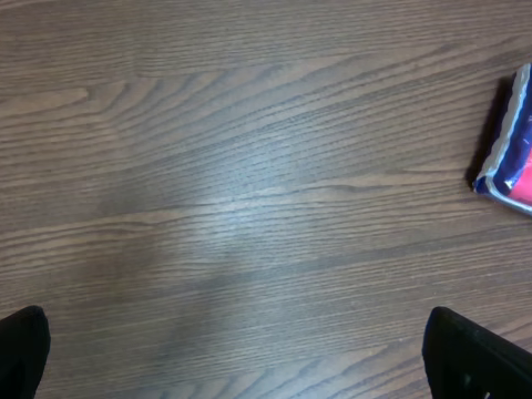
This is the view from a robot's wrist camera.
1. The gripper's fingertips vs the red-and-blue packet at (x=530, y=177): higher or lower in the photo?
Lower.
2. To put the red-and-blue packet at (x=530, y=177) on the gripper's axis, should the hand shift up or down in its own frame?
down
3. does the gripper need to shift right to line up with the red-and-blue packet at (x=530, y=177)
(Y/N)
Y.
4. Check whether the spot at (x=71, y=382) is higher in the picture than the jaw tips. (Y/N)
N.
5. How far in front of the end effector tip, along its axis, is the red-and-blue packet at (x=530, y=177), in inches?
8
